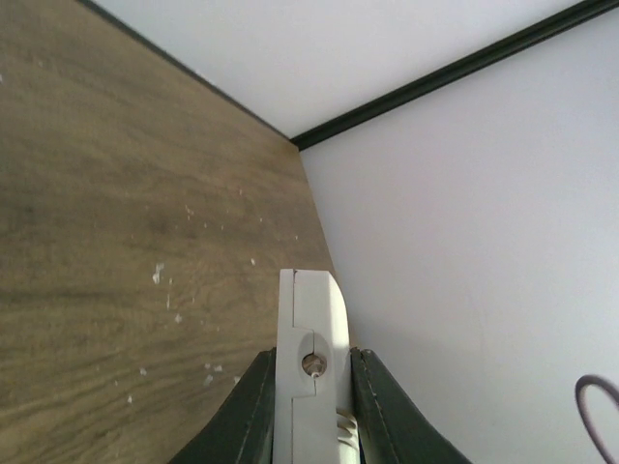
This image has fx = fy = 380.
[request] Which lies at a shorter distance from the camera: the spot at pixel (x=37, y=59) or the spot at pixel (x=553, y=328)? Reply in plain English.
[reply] It's the spot at pixel (x=37, y=59).
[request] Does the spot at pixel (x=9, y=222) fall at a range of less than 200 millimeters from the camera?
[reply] No
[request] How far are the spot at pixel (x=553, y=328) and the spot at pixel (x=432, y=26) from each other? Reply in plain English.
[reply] approx 579 millimeters
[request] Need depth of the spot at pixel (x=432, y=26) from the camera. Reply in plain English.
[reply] Around 643 millimeters.
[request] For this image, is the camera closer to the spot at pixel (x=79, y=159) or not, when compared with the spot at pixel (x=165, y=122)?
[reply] Yes
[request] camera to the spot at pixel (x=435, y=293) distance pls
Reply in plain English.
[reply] The depth is 768 millimeters.
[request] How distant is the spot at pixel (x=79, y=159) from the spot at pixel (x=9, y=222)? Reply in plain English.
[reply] ~88 millimeters
